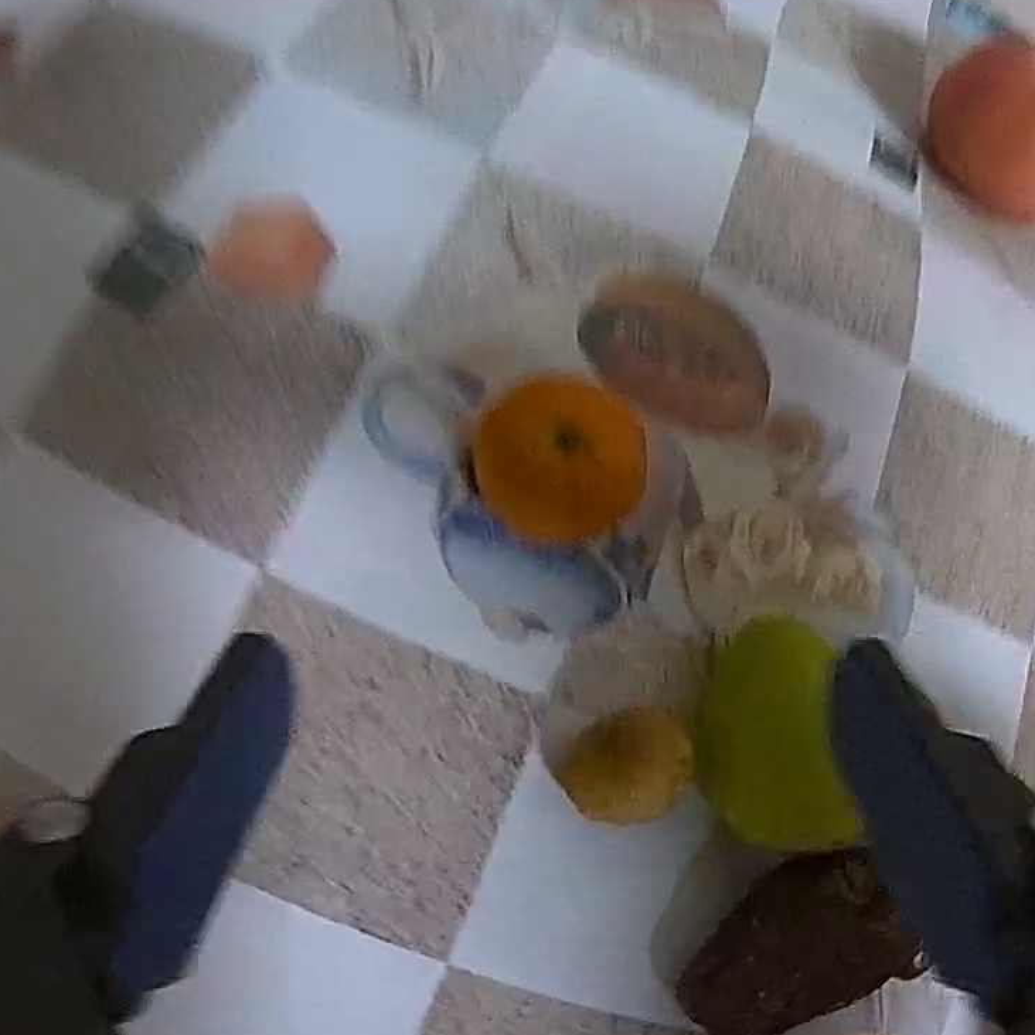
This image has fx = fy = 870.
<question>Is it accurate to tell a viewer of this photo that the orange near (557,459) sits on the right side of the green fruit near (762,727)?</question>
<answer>no</answer>
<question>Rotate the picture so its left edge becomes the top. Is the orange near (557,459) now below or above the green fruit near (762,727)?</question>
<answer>above</answer>
